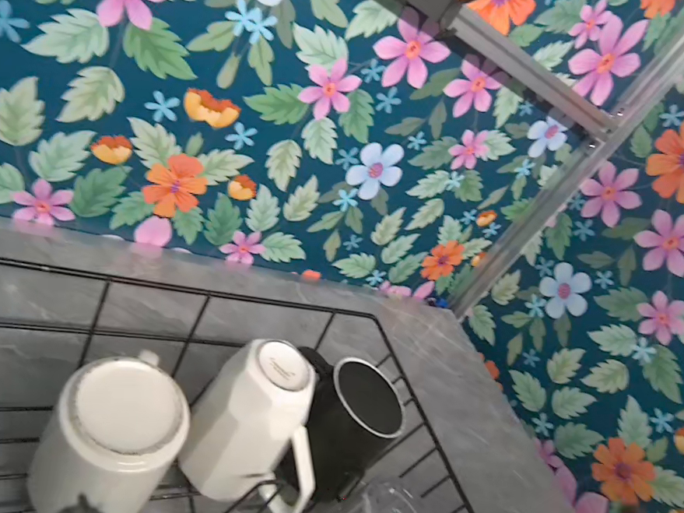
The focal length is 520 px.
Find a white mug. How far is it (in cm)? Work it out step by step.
Position in the image: (117, 426)
Edge pixels: (53, 415), (167, 468)
Size in the image = √((167 − 53)² + (468 − 415)²) = 126 px
True size ≈ 7.6 cm
Distance = focal length × true size / size in the image = 520 × 7.6 / 126 = 31.4 cm
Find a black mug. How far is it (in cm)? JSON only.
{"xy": [356, 416], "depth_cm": 43.3}
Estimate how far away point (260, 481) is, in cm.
39.1
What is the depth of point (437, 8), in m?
0.565
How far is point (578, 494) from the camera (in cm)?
81.3
